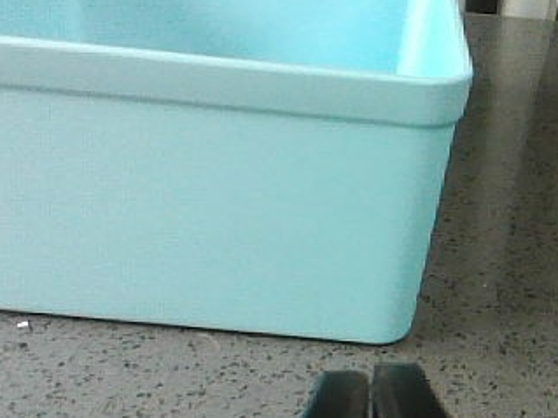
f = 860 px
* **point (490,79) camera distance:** 585 mm
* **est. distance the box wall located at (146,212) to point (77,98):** 42 mm
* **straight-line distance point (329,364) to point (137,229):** 79 mm
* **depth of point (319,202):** 273 mm
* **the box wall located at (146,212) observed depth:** 286 mm
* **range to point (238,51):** 571 mm
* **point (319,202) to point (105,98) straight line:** 71 mm
